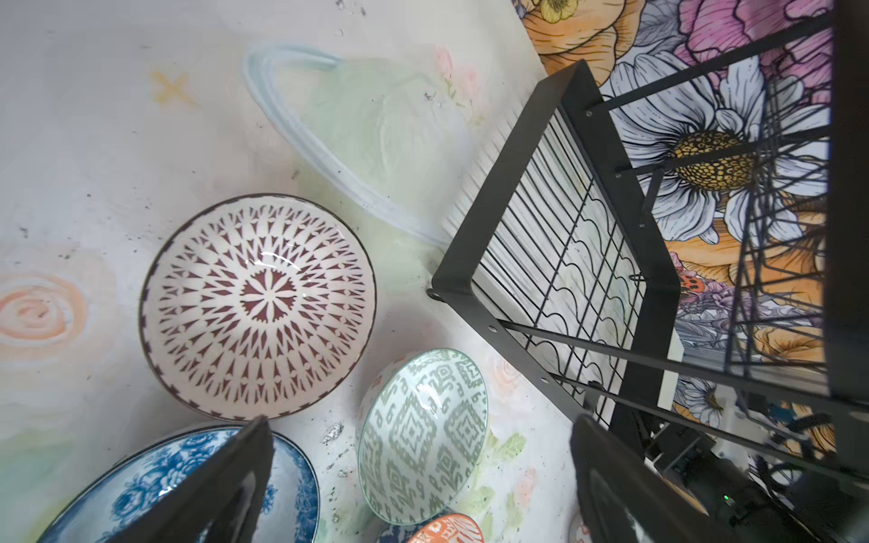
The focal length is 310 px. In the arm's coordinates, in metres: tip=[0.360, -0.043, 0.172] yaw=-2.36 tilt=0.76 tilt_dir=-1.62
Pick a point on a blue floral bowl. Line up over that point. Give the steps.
Blue floral bowl: pixel (125, 492)
Spot straight below the gripper: (302, 346)
Gap right in the image ≈ -0.087 m
Gap up in the image ≈ -0.063 m
Image right, in the arm's axes = (cos(yaw), sin(yaw)) = (cos(-2.36), sin(-2.36)) = (-0.710, -0.704)
Image up, in the arm's axes = (-sin(yaw), cos(yaw)) = (0.704, -0.710)
Move = gap right · image right + gap up · image up = -0.087 · (-0.710, -0.704) + (-0.063) · (0.704, -0.710) = (0.017, 0.106) m
Target = tip + move = (0.360, -0.043) + (0.017, 0.106) = (0.377, 0.063) m
Length of the move = √(0.017² + 0.106²) = 0.107 m
Lined up before moving (within 0.02 m)? 0.107 ≥ 0.02, so no
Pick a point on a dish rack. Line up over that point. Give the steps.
Dish rack: pixel (556, 276)
Spot straight below the gripper: (302, 346)
Gap right in the image ≈ 0.302 m
Gap up in the image ≈ 0.039 m
Image right, in the arm's axes = (cos(yaw), sin(yaw)) = (cos(-2.36), sin(-2.36)) = (-0.710, -0.704)
Image up, in the arm's axes = (-sin(yaw), cos(yaw)) = (0.704, -0.710)
Move = gap right · image right + gap up · image up = 0.302 · (-0.710, -0.704) + 0.039 · (0.704, -0.710) = (-0.187, -0.240) m
Target = tip + move = (0.360, -0.043) + (-0.187, -0.240) = (0.173, -0.283) m
Length of the move = √((-0.187)² + (-0.240)²) = 0.304 m
Lined up before moving (within 0.02 m)? 0.304 ≥ 0.02, so no
